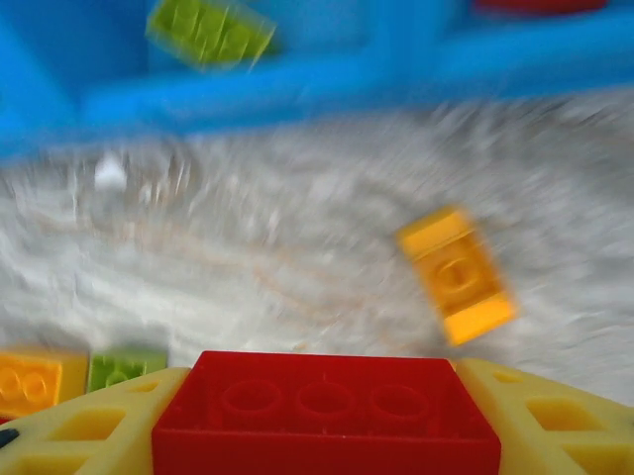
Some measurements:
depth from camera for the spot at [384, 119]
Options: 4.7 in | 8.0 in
8.0 in
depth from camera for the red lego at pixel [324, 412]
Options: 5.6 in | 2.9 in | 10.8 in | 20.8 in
2.9 in
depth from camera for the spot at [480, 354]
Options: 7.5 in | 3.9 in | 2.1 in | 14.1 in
7.5 in
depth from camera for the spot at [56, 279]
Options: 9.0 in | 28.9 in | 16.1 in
9.0 in
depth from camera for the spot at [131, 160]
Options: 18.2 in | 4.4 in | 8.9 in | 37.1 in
8.9 in
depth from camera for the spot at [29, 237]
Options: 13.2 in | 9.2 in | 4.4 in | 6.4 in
9.2 in
